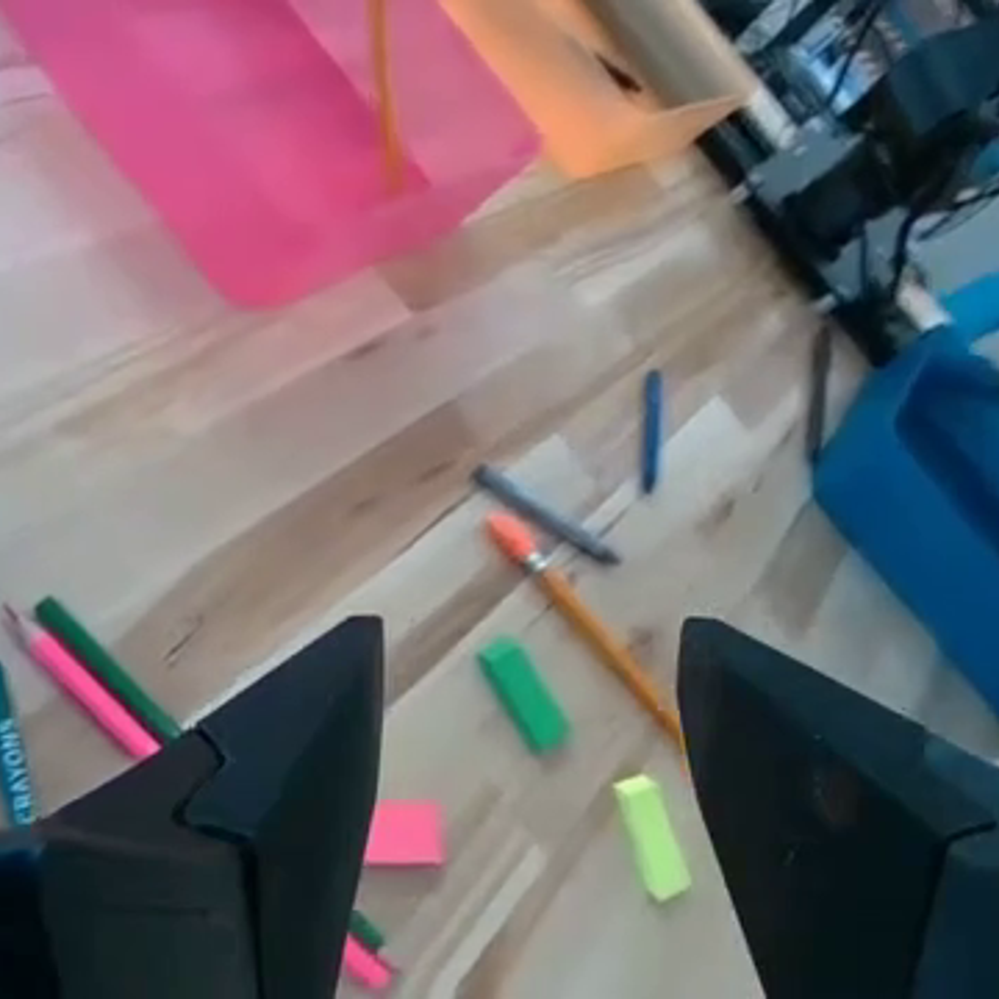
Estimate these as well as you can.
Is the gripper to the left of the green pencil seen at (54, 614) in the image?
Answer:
No.
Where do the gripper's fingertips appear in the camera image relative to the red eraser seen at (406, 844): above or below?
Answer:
Above.
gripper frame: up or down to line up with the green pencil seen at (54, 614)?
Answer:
Down.
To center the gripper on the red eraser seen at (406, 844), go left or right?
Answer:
Left.
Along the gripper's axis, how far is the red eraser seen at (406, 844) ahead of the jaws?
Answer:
16.9 cm.
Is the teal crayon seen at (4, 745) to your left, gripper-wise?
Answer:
Yes.
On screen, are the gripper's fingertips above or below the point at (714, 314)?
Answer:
Below.
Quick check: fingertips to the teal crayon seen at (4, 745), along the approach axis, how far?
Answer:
13.3 cm.
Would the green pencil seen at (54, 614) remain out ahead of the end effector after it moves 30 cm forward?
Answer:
No.
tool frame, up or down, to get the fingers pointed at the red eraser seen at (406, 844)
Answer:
Down.
